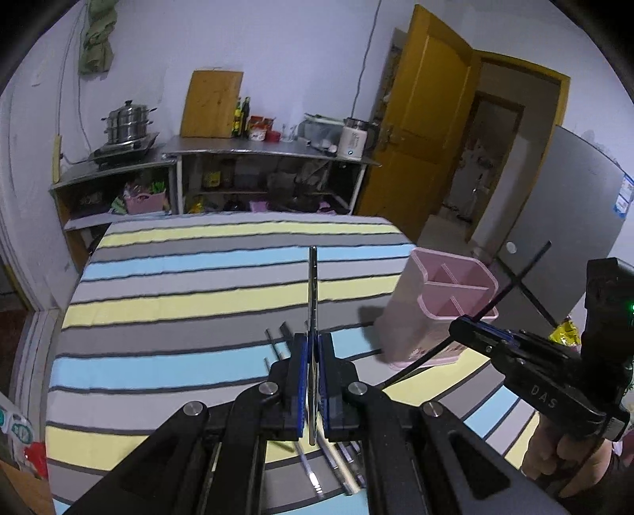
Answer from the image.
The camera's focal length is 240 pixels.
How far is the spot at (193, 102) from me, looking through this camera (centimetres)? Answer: Somewhere near 101.4 centimetres.
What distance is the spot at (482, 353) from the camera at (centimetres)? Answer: About 14.0 centimetres.
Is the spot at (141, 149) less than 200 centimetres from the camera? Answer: yes
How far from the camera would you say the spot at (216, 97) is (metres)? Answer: Its depth is about 1.040 metres.
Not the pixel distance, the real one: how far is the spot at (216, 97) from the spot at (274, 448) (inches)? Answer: Best guess: 61.6 inches.
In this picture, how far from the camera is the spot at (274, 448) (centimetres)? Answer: Approximately 20.7 centimetres.
